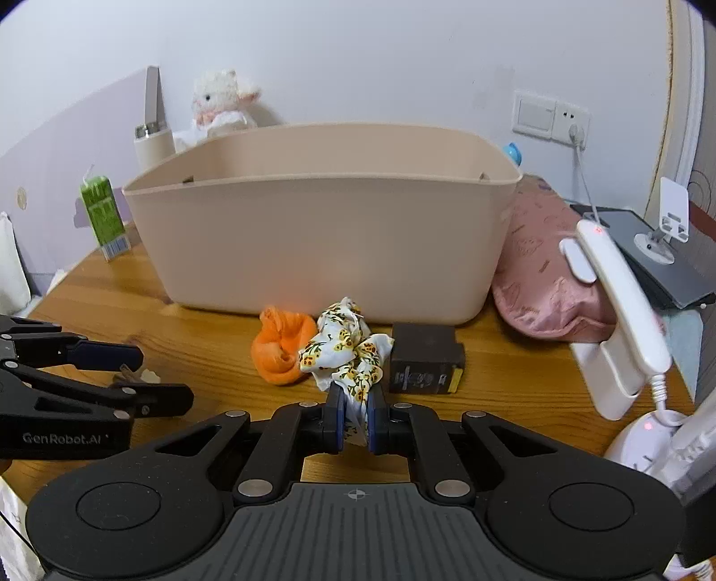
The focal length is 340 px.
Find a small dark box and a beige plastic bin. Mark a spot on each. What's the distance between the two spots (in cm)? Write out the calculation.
Small dark box: pixel (426, 358), depth ~ 18.7 cm
Beige plastic bin: pixel (394, 218), depth ~ 18.1 cm
Difference in the image plane ~ 8.1 cm
Depth difference = 18.7 - 18.1 = 0.6 cm
Total distance = sqrt(difference in the image plane**2 + depth difference**2) = sqrt(8.1**2 + 0.6**2) = 8.1 cm
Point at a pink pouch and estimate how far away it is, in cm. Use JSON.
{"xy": [540, 299], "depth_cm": 20.8}
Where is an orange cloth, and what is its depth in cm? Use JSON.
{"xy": [284, 334], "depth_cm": 22.1}
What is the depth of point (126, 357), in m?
0.189
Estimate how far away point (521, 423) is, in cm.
18.4
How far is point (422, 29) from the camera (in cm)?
44.8
